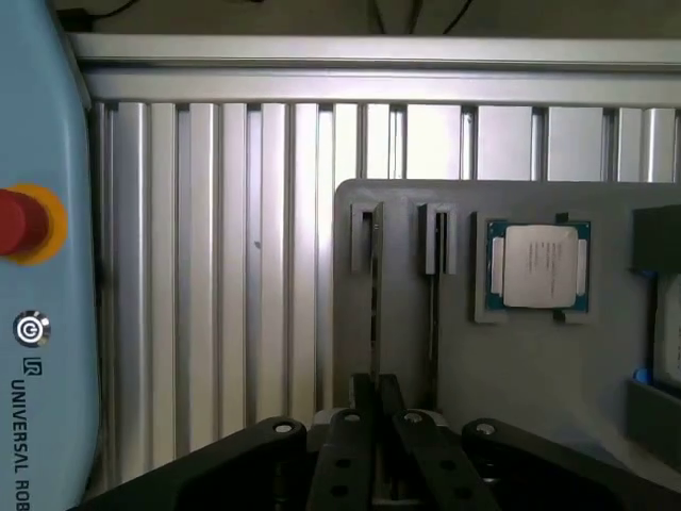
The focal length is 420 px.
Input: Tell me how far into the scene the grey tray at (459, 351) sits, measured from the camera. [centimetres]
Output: 22.7 cm.
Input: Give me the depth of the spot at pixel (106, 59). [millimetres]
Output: 232 mm.
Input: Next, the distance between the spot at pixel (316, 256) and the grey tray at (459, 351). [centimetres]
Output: 9.4 cm.
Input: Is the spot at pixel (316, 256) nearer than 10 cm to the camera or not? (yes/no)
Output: No.
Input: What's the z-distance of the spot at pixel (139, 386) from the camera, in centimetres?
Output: 23.7 cm.
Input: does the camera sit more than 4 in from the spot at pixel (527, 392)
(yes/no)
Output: Yes.
